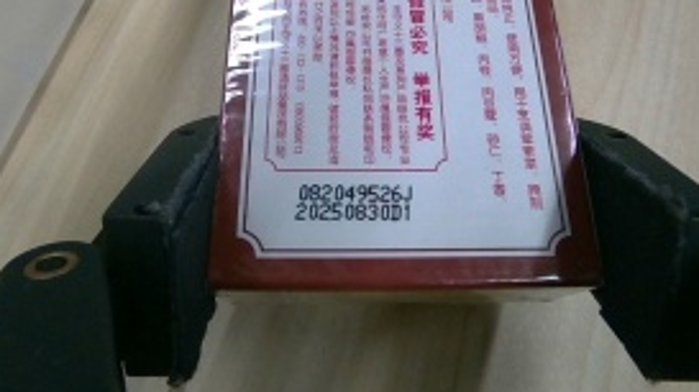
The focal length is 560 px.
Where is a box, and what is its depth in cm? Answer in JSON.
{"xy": [403, 188], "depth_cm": 7.6}
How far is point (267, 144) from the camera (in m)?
0.079
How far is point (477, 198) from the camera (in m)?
0.075
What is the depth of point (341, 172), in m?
0.077
